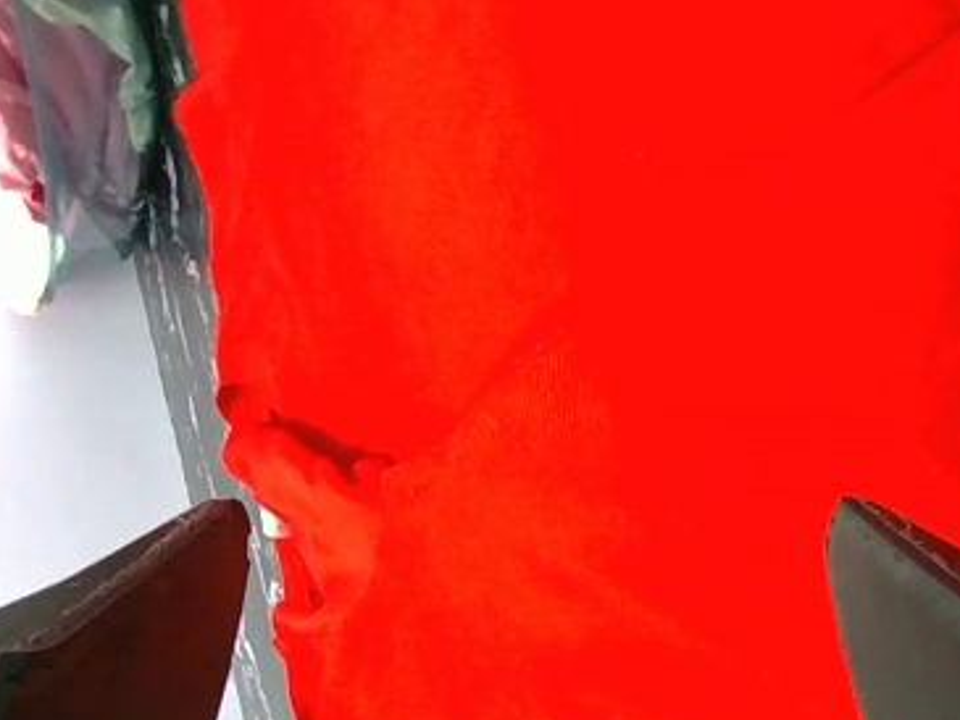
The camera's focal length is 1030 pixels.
the red cloth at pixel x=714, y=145 left/right from fingers: 3.4 cm to the right
fingers to the red cloth forward along the tool axis: 8.1 cm
